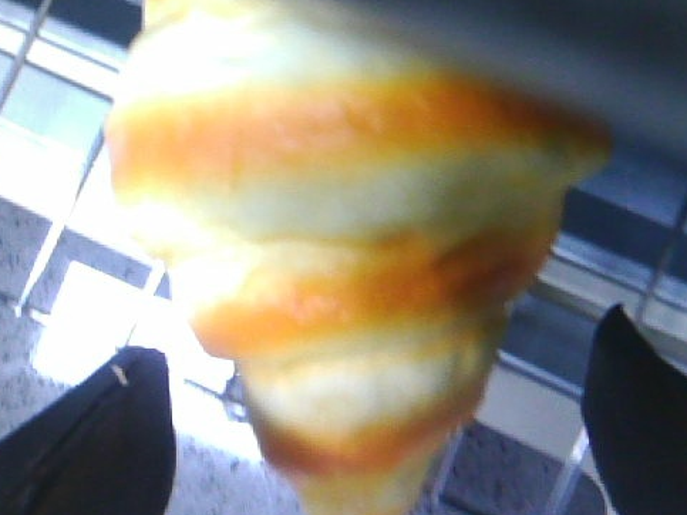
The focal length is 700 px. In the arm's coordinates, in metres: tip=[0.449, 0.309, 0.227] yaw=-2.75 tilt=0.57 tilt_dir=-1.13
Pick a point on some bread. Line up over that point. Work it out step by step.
Bread: at (344, 198)
Going straight down, the gripper lands at: (378, 392)
Error right in the image: about -0.004 m
Error up in the image: about 0.028 m
Image right, in the arm's axes = (cos(yaw), sin(yaw)) = (cos(-2.75), sin(-2.75)) = (-0.924, -0.382)
Image up, in the arm's axes = (-sin(yaw), cos(yaw)) = (0.382, -0.924)
Move = error right * image right + error up * image up = -0.004 * (-0.924, -0.382) + 0.028 * (0.382, -0.924) = (0.014, -0.024) m
Goal = tip + move = (0.449, 0.309) + (0.014, -0.024) = (0.463, 0.285) m
Length of the move = sqrt(0.014^2 + (-0.024)^2) = 0.028 m
Lined up before moving (within 0.02 m)? 0.028 >= 0.02, so no
